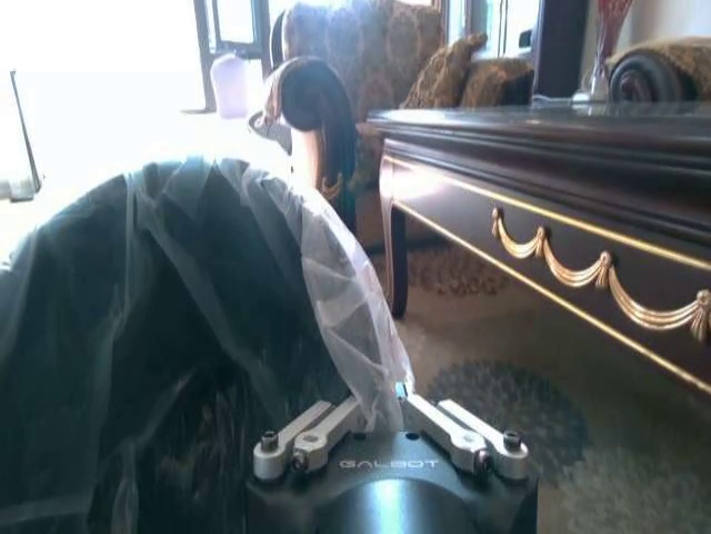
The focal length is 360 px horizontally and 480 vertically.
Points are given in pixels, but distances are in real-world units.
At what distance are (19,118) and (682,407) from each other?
454.0 cm

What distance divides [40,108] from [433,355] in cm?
394.0

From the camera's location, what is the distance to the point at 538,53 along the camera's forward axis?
2.591 m

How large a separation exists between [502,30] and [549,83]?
27.20 inches

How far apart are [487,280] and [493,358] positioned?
0.483 metres

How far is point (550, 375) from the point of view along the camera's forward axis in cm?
94.8

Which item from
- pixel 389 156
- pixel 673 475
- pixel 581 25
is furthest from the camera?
pixel 581 25

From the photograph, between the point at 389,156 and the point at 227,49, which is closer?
the point at 389,156

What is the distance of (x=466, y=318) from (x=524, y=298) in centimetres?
27.6

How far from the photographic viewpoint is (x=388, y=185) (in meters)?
1.145

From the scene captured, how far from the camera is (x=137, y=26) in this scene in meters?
3.438

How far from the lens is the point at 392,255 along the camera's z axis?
1.162 metres

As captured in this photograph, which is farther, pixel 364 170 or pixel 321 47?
pixel 321 47

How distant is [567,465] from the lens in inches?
28.07

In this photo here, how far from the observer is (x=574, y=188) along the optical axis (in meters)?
0.496

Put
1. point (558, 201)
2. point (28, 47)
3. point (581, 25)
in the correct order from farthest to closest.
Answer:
point (28, 47) > point (581, 25) > point (558, 201)

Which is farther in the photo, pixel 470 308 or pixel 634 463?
pixel 470 308

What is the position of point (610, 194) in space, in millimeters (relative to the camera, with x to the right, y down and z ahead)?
(312, -75, 447)

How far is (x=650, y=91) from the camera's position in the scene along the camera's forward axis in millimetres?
1510

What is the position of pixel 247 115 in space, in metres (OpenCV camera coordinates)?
(-1.111, -1.195, 3.623)

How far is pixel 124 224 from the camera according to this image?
0.629 feet

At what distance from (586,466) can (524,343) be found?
1.291 ft

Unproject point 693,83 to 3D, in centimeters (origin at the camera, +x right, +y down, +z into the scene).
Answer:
(130.5, -55.7, 141.1)
